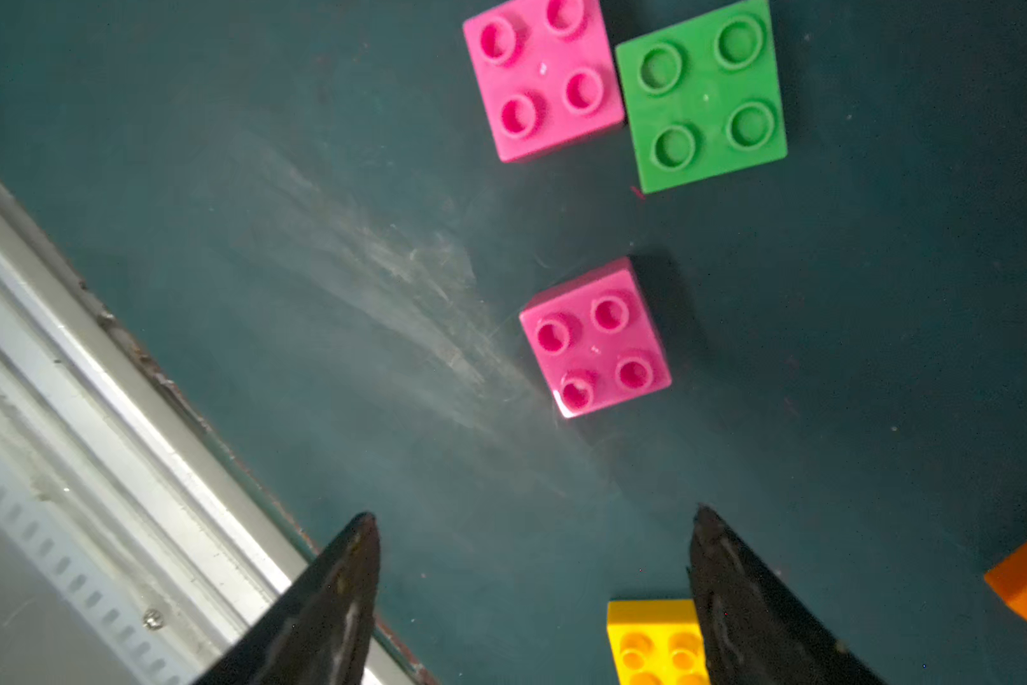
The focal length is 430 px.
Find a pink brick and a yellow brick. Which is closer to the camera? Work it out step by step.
Pink brick: pixel (541, 63), depth ≈ 10.3 cm
Yellow brick: pixel (653, 642), depth ≈ 14.5 cm
Comparison: 10.3 < 14.5
Answer: pink brick
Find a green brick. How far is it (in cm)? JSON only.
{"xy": [701, 91], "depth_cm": 9.7}
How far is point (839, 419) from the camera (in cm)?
12.5
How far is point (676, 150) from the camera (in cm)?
10.1
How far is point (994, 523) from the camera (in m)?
0.123
